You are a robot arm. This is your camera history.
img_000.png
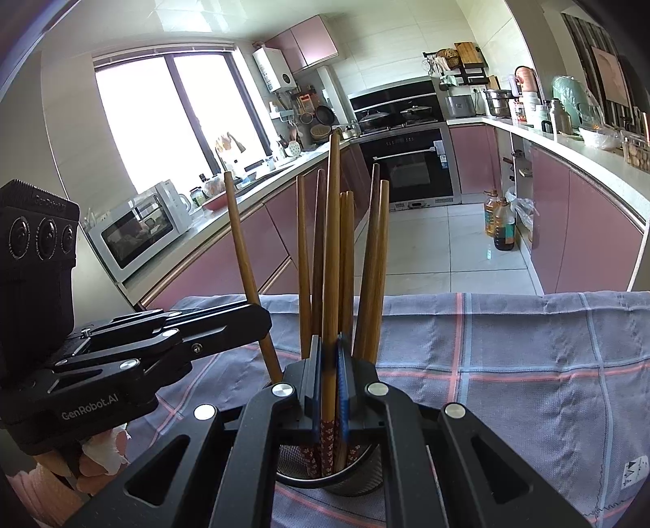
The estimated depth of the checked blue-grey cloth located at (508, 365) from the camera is 0.2 m.
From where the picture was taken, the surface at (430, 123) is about 1.7 m away.
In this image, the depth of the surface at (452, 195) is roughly 2.0 m.
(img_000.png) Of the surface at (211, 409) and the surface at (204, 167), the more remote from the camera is the surface at (204, 167).
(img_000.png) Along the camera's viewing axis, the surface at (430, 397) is 0.2 m out.
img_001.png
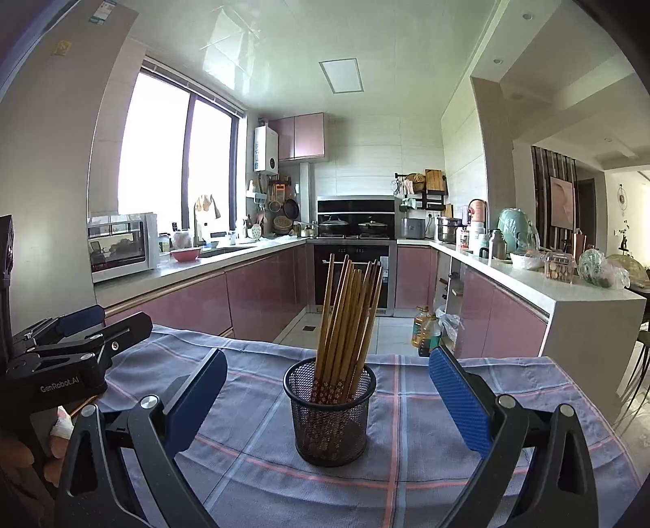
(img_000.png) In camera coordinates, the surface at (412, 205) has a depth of 2.2 m.
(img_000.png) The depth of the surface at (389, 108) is 1.9 m.
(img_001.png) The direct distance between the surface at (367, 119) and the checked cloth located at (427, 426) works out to 3.2 m.
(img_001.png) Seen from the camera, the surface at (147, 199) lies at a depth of 1.3 m.
